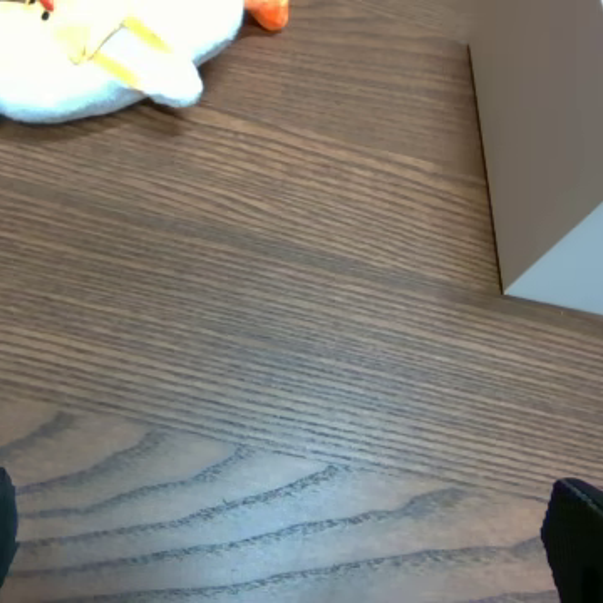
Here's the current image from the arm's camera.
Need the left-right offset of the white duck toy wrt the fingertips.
Approximately 3.5 inches to the left.
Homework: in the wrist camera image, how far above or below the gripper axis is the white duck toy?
You need 2.6 inches up.
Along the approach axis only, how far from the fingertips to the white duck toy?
6.4 inches forward.
